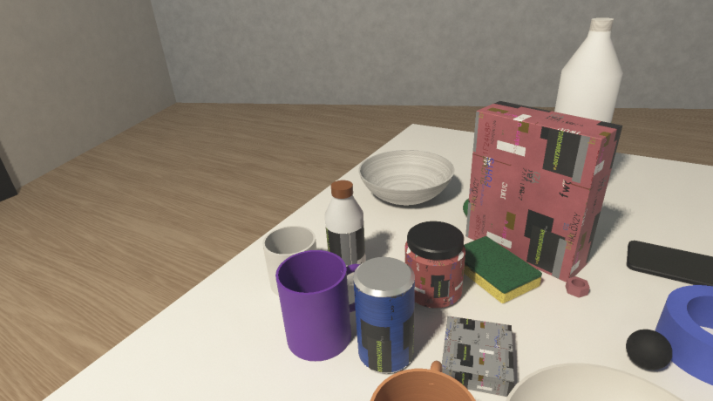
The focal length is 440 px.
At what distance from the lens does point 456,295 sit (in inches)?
23.34

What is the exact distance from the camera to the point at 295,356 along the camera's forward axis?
0.537 m

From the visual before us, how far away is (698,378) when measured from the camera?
1.594 ft

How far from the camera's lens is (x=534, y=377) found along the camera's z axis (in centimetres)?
44.3

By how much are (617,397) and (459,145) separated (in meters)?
0.722

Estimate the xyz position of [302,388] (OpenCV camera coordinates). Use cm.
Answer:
(-6.1, 21.2, 49.7)

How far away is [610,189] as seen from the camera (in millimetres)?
857

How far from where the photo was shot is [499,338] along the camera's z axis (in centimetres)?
51.2

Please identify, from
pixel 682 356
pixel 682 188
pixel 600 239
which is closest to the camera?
pixel 682 356

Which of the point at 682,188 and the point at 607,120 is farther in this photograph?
the point at 682,188

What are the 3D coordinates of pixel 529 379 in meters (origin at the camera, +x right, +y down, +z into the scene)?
(0.170, 0.176, 0.440)

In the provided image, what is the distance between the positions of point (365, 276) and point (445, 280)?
144 millimetres

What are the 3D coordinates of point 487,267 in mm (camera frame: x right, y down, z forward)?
(186, 95, 632)

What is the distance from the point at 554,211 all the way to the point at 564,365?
223 millimetres

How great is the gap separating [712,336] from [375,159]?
1.956 feet

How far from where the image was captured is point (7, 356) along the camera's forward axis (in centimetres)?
144.3

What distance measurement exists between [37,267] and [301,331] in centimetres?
190.1

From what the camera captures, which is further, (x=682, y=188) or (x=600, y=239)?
(x=682, y=188)

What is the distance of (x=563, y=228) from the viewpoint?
604 mm

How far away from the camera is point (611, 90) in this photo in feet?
2.290

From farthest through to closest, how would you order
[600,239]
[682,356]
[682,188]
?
[682,188]
[600,239]
[682,356]

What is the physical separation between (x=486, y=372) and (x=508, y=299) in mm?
152
